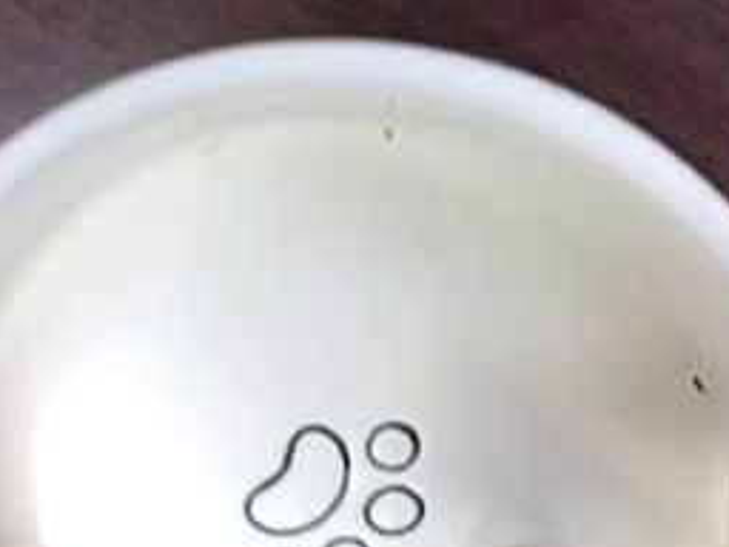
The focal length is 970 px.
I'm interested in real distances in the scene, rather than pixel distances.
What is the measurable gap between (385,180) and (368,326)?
2.0cm

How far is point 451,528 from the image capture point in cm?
13.3

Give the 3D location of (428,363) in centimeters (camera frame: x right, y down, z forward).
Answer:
(0.9, 1.2, 13.0)

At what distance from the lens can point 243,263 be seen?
0.418ft

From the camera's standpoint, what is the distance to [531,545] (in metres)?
0.134

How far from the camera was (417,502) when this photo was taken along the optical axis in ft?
0.436

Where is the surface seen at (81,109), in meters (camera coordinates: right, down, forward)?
(-0.030, -0.016, 0.098)

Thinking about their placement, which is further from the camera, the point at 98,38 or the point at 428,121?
the point at 98,38

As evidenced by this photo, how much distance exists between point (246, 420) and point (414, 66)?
2.26 inches

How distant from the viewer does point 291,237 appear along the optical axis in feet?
0.416

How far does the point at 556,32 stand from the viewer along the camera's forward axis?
5.24 inches

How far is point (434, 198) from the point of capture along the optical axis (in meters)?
0.126

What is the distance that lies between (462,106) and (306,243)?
1.37 inches

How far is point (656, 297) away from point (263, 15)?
2.66 inches

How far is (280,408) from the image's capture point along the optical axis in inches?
5.15

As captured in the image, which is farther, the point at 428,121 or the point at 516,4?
the point at 516,4

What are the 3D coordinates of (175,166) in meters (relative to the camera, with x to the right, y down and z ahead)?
(-0.024, -0.013, 0.121)

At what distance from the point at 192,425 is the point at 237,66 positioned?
55 mm

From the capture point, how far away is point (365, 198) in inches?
4.95

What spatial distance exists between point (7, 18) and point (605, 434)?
0.345 feet
